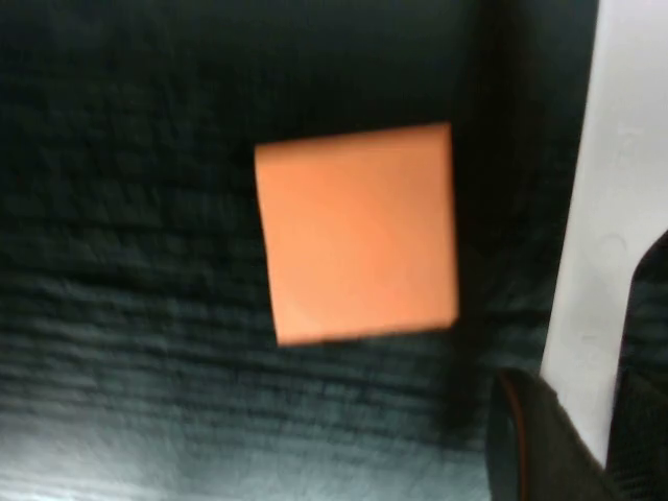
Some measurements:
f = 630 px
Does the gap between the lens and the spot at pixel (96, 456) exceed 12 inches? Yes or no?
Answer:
no
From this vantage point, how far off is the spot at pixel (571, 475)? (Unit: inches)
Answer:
3.1 inches
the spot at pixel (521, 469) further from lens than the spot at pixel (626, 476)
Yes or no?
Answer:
no
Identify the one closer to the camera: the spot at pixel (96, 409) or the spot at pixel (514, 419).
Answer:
the spot at pixel (514, 419)
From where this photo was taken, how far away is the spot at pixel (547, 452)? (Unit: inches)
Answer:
3.3 inches
